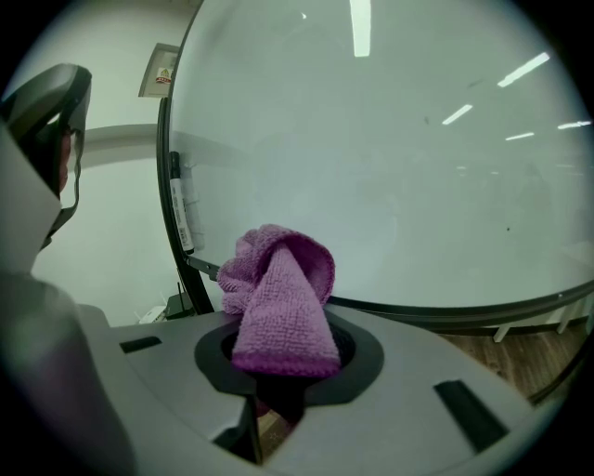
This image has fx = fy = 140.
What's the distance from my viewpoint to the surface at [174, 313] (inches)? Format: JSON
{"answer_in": 22}
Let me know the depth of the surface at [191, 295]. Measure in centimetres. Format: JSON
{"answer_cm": 26}
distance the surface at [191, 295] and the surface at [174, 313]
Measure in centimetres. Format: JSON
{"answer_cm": 62}
